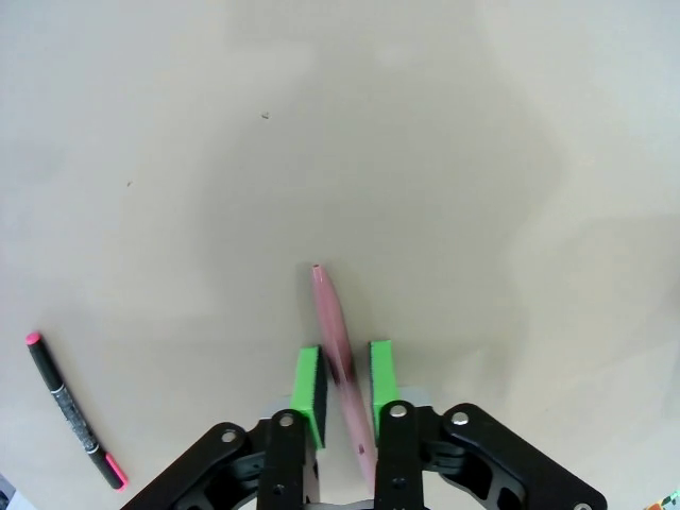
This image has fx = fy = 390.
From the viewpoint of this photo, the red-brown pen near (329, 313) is 5.8 in away.
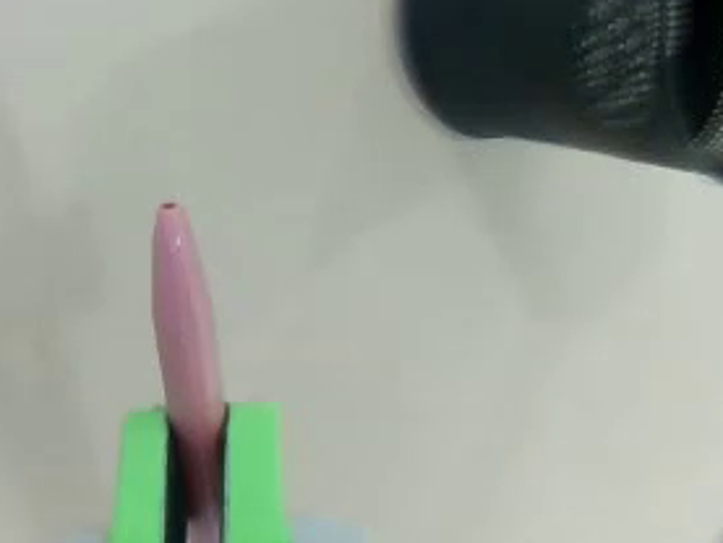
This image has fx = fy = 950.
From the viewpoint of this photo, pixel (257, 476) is 5.2 in away.
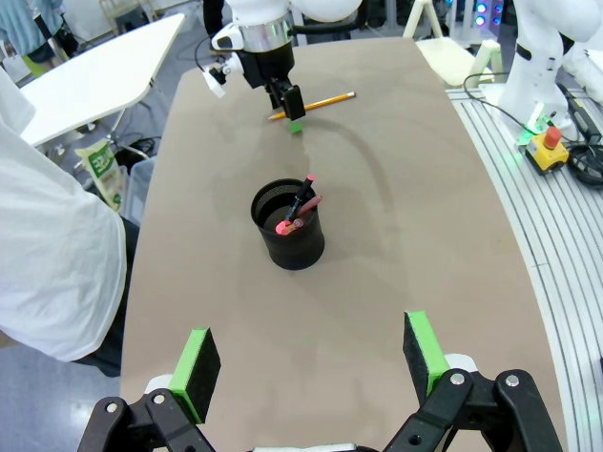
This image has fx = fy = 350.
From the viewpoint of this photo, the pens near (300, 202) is 15.7 in away.
